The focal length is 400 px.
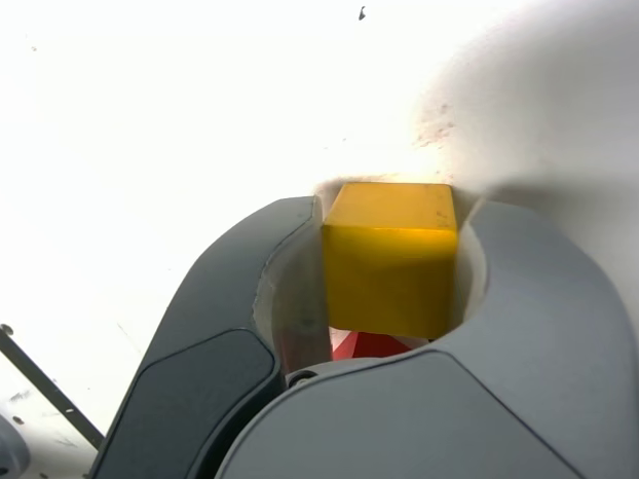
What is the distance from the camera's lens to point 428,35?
128mm

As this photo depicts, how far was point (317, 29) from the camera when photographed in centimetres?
13.5

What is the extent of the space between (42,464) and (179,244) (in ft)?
0.922

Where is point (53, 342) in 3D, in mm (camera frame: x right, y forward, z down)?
(-168, 250, 65)

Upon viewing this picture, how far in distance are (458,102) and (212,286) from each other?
10.2 cm

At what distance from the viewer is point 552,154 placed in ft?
0.444

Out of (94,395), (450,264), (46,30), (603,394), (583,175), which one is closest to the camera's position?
(603,394)

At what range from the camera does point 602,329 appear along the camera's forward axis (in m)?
0.064

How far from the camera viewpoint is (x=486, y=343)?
0.063m

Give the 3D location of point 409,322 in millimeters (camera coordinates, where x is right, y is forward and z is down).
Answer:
(27, 123, 25)

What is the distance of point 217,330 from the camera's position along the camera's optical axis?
7.6 centimetres

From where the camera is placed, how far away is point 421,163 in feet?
0.483

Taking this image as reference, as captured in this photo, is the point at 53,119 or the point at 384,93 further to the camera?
the point at 53,119

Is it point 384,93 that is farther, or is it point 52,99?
point 52,99

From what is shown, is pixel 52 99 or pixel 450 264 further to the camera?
pixel 52 99

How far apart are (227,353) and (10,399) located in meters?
0.323

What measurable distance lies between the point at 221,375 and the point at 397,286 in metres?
0.065

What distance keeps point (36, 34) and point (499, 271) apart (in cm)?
19.4

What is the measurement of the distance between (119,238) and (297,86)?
0.392 feet

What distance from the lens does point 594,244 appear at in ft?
0.477

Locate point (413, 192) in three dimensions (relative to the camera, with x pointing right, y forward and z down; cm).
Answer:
(3.3, 13.9, -1.6)

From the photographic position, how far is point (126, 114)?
0.167m

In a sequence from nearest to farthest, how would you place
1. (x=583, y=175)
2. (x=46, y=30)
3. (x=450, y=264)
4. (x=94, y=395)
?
(x=450, y=264)
(x=583, y=175)
(x=46, y=30)
(x=94, y=395)
